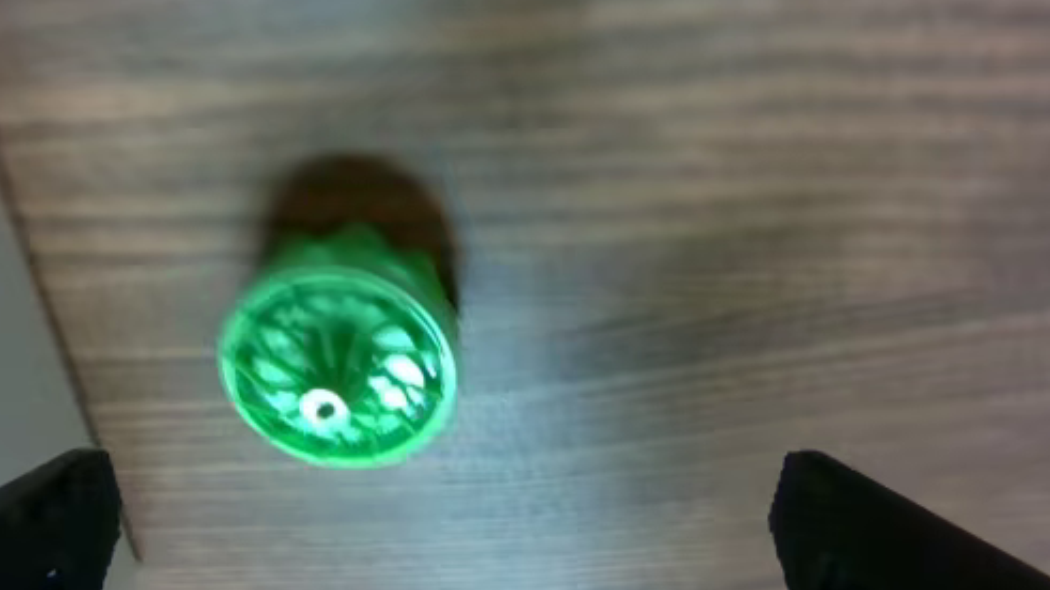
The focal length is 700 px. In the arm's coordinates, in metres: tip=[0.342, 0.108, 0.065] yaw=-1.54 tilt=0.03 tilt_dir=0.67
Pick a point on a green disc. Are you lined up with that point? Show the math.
Green disc: pixel (338, 349)
Where the gripper would land: (439, 307)
Gap right in the picture ≈ -0.020 m
Gap up in the picture ≈ -0.008 m
Picture right, in the arm's axes = (cos(yaw), sin(yaw)) = (cos(-1.54), sin(-1.54)) = (0.031, -1.000)
Picture up, in the arm's axes = (-sin(yaw), cos(yaw)) = (1.000, 0.031)
Move = gap right × picture right + gap up × picture up = -0.020 × (0.031, -1.000) + (-0.008) × (1.000, 0.031) = (-0.009, 0.020) m
New position = tip + move = (0.342, 0.108) + (-0.009, 0.020) = (0.333, 0.128) m
Length of the move = √((-0.009)² + 0.020²) = 0.022 m
Lined up (within 0.02 m)? 0.022 ≥ 0.02, so no
